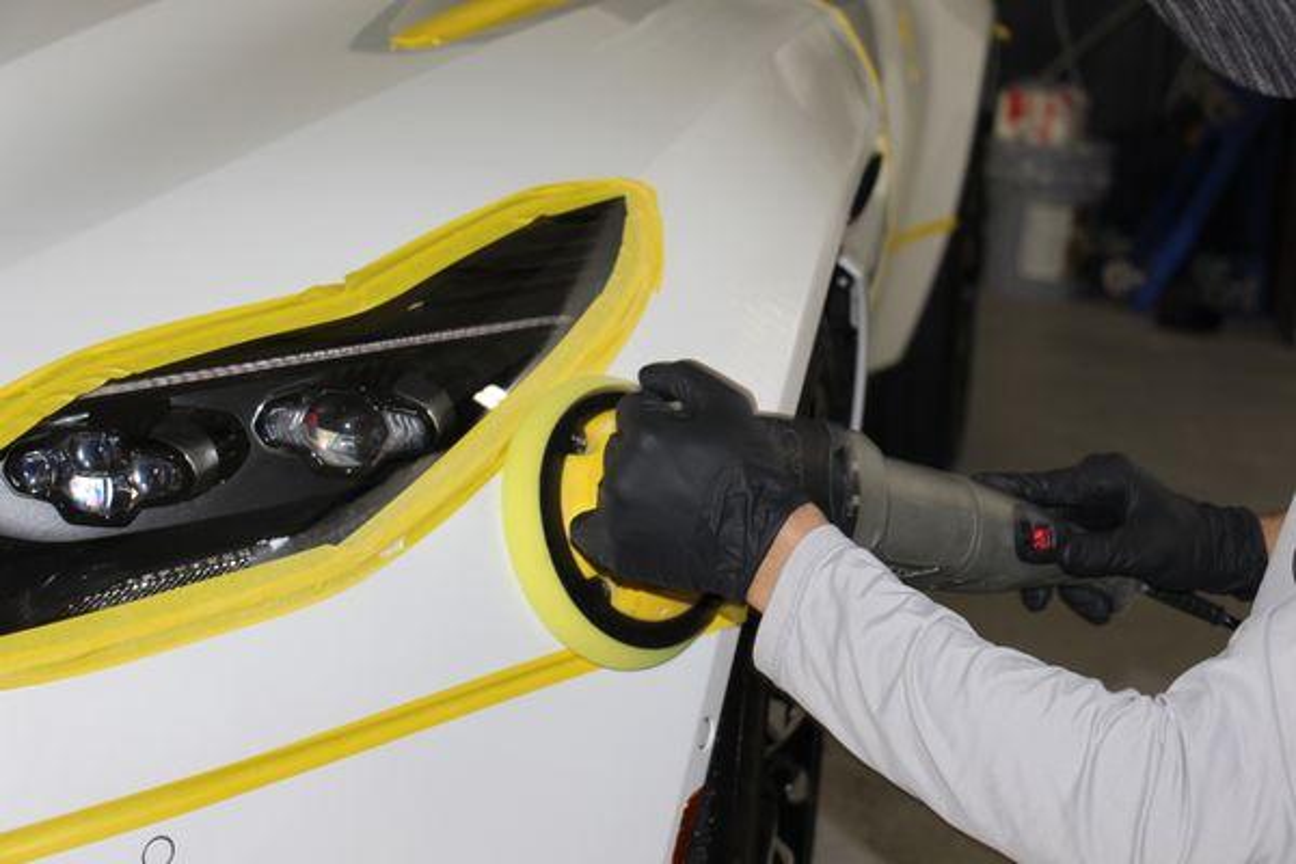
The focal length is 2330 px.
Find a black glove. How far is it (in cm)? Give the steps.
Position in the image: (1143, 528)
Endpoints: (979, 476), (1264, 569)
Apparent size = sqrt((1264 - 979)^2 + (569 - 476)^2) = 300 px
Actual size ≈ 19.7 cm
Distance = focal length * actual size / apparent size = 2330 * 19.7 / 300 = 153.0 cm
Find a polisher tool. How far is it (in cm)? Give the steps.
Position in the image: (834, 482)
Endpoints: (510, 521), (1223, 612)
Apparent size = sqrt((1223 - 510)^2 + (612 - 521)^2) = 719 px
Actual size ≈ 40.2 cm
Distance = focal length * actual size / apparent size = 2330 * 40.2 / 719 = 130.3 cm
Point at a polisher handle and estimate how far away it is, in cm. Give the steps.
Position in the image: (929, 517)
Endpoints: (774, 430), (1119, 603)
Apparent size = sqrt((1119 - 774)^2 + (603 - 430)^2) = 386 px
Actual size ≈ 23.0 cm
Distance = focal length * actual size / apparent size = 2330 * 23.0 / 386 = 138.8 cm
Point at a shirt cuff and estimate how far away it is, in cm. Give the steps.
Position in the image: (793, 595)
Endpoints: (757, 666), (828, 525)
Apparent size = sqrt((828 - 757)^2 + (666 - 525)^2) = 158 px
Actual size ≈ 8.4 cm
Distance = focal length * actual size / apparent size = 2330 * 8.4 / 158 = 123.9 cm
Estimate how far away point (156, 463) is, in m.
1.188
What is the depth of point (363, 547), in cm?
117.6
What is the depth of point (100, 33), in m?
1.358
